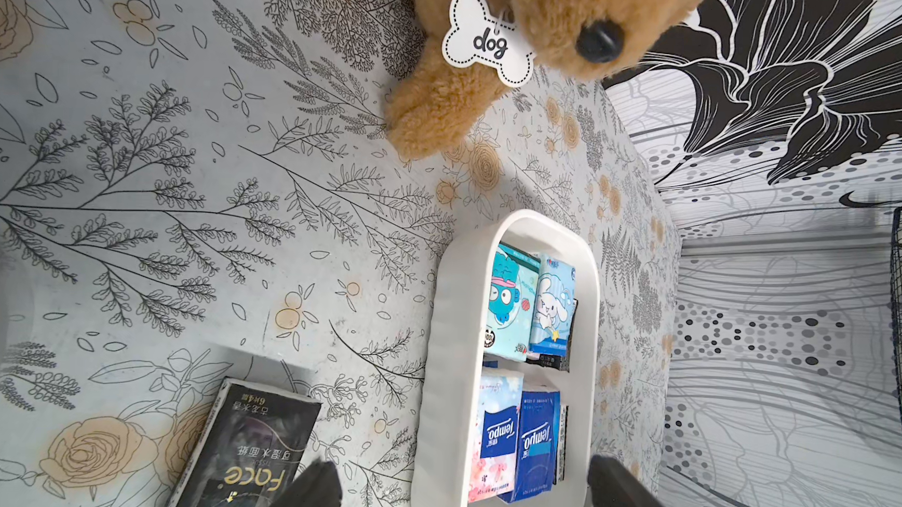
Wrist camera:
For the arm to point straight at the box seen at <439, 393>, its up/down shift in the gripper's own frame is 8.8cm down.
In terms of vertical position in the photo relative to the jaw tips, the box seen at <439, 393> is further up.
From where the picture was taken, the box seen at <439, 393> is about 24.1cm away.
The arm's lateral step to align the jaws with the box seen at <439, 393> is 1.2cm to the left.
